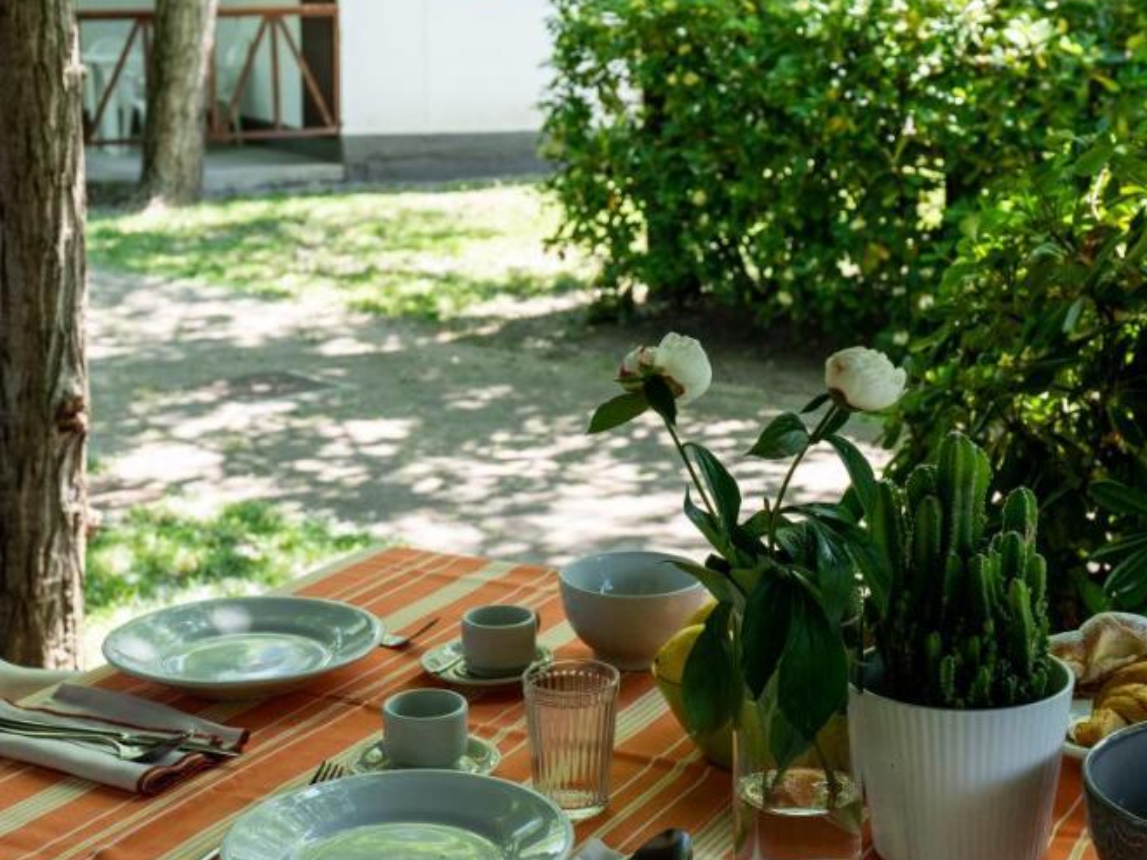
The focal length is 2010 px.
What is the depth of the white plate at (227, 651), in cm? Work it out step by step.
Endpoints: (102, 655), (384, 636)
Real size ~ 33.1 cm
Size in the image = sqrt((384 - 102)**2 + (655 - 636)**2) = 283 px
Distance from the camera = focal length * real size / size in the image = 2010 * 33.1 / 283 = 235.1 cm
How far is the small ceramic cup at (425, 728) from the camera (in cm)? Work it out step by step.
Endpoints: (381, 729), (468, 729)
Real size ~ 8.7 cm
Size in the image = 468 - 381 = 87 px
Distance from the camera = focal length * real size / size in the image = 2010 * 8.7 / 87 = 201.0 cm
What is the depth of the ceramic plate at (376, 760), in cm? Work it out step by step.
Endpoints: (353, 754), (501, 756)
Real size ~ 15.0 cm
Size in the image = sqrt((501 - 353)**2 + (756 - 754)**2) = 148 px
Distance from the camera = focal length * real size / size in the image = 2010 * 15.0 / 148 = 203.7 cm
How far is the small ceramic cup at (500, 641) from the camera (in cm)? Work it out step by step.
Endpoints: (460, 641), (538, 641)
Real size ~ 8.9 cm
Size in the image = 538 - 460 = 78 px
Distance from the camera = focal length * real size / size in the image = 2010 * 8.9 / 78 = 229.3 cm
